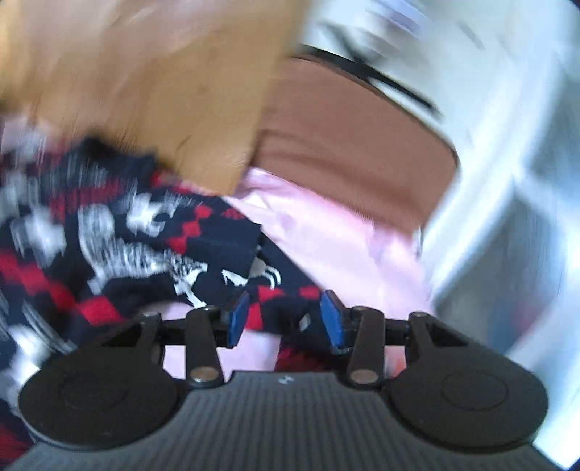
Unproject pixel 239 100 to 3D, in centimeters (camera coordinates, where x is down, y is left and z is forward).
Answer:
(-14.5, 5.2, 23.7)

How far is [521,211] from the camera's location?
0.284 meters

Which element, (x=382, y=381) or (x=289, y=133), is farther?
(x=289, y=133)

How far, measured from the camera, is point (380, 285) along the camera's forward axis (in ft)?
1.021

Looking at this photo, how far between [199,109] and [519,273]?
462mm

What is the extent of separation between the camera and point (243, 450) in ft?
0.126

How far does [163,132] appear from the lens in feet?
0.814

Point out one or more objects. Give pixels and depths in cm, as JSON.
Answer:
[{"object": "knit", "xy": [153, 247], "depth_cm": 20.2}]

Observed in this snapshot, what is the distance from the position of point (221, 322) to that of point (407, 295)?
283 millimetres

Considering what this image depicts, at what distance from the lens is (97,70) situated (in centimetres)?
20.3

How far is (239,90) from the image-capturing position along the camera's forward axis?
0.232m

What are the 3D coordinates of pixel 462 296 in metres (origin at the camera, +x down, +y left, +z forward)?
(0.082, -0.274, 0.366)

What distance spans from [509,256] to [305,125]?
340 mm

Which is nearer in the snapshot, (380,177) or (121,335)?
(121,335)

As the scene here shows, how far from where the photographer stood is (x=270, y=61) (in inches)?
8.69

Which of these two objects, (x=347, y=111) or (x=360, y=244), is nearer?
(x=347, y=111)

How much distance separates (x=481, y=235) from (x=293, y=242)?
29.1 centimetres

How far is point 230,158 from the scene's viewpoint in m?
0.260
